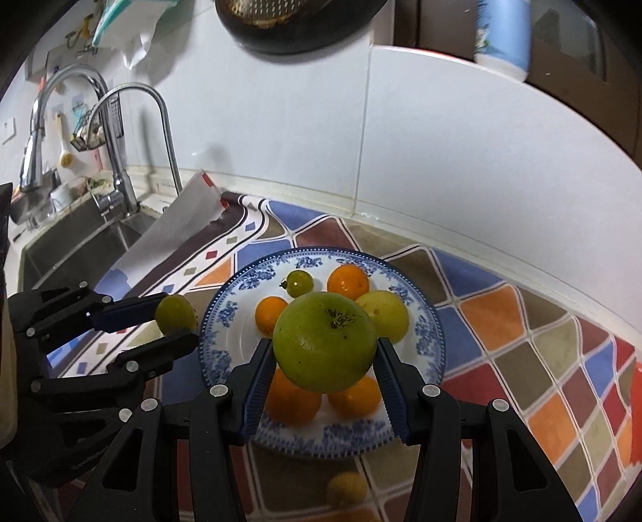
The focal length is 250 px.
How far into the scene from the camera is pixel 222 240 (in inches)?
12.32

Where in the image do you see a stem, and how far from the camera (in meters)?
[284, 284], 0.234 meters

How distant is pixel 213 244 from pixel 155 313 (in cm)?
19.0

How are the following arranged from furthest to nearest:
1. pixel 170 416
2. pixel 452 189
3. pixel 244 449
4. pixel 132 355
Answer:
pixel 452 189 > pixel 244 449 > pixel 132 355 > pixel 170 416

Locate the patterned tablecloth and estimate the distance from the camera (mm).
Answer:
(521, 321), 210 mm

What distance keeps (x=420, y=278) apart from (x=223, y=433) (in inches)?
9.53

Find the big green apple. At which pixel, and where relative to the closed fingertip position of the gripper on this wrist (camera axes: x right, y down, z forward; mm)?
[323, 341], offset (-1, -10, -30)

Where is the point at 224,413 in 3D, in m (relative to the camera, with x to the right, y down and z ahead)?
(-0.033, 0.045, 0.067)

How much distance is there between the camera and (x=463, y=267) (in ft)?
0.77

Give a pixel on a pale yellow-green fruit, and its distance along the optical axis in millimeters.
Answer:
(383,315), 177 millimeters

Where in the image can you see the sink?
(76,240)

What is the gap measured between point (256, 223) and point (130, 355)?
26.9 cm

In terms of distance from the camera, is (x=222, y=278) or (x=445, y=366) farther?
(x=222, y=278)

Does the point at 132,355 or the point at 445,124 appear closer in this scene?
the point at 132,355

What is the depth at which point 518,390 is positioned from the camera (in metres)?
0.17

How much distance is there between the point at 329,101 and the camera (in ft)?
0.72

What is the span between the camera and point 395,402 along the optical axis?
7.7 centimetres

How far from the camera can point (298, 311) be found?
10.9 cm

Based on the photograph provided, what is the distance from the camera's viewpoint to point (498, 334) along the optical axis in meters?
0.21

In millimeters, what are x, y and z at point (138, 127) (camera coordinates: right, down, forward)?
(-440, -351, 379)

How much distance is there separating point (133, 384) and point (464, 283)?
0.950 ft

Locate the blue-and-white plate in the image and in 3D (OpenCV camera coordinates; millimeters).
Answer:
(224,321), at (-90, 41, 208)

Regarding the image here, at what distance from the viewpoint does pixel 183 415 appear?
0.06m
